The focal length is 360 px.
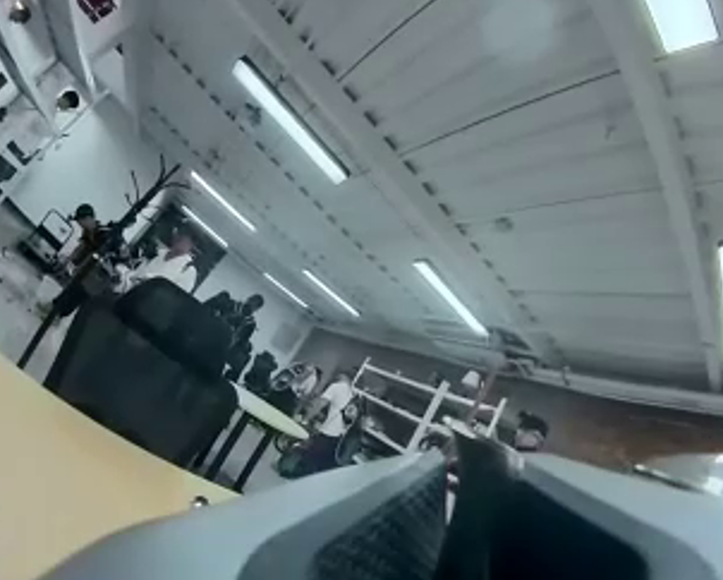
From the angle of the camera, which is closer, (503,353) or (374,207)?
(374,207)

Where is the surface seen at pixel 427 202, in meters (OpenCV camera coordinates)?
(0.491, -0.685, 2.742)

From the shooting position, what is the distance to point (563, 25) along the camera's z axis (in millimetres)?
1159

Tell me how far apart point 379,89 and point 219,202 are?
131.89 inches

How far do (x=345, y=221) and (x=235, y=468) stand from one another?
2.725 m

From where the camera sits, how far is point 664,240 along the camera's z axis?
1.623 m

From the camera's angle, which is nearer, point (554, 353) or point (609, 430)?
point (609, 430)

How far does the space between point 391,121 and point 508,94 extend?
36.22 inches

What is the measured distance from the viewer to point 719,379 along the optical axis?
195.9cm

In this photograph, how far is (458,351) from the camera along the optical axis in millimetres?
4442

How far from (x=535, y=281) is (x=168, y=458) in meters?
2.803

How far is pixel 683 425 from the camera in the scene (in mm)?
2278

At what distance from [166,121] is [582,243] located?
18.138ft

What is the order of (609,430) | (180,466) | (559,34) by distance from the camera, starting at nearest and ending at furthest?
(180,466) → (559,34) → (609,430)

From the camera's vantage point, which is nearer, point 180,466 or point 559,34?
point 180,466

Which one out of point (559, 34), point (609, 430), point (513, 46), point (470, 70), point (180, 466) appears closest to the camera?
point (180, 466)

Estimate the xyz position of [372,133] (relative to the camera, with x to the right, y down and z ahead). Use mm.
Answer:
(39, -1119, 2505)

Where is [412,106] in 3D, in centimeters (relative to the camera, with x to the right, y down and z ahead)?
(27.6, -115.9, 213.2)

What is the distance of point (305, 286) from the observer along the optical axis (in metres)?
5.386

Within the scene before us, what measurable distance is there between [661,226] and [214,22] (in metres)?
3.634

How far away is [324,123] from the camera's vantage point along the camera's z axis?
2.812m

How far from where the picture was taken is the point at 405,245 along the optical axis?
12.211 feet

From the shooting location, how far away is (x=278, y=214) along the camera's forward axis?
511.3 centimetres
